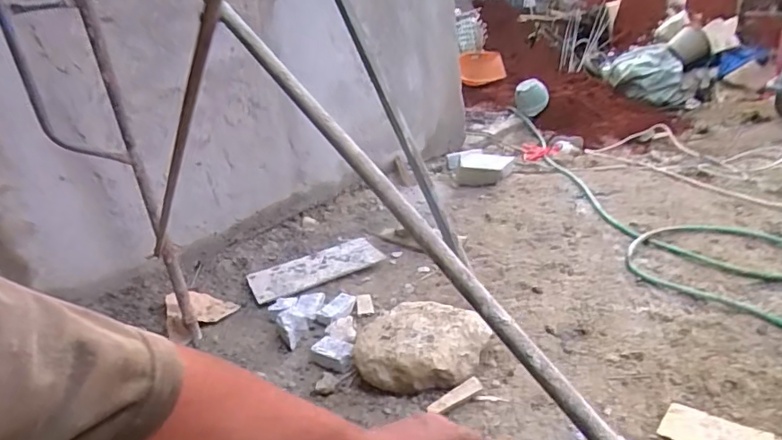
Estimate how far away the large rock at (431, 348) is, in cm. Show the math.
Edges: (354, 344), (489, 344)
Physical span ≈ 35.9 cm
Span in pixels = 489 - 354 = 135 px
Focal length ≈ 520 px
Depth = focal length * physical span / span in pixels = 520 * 35.9 / 135 = 138.3 cm
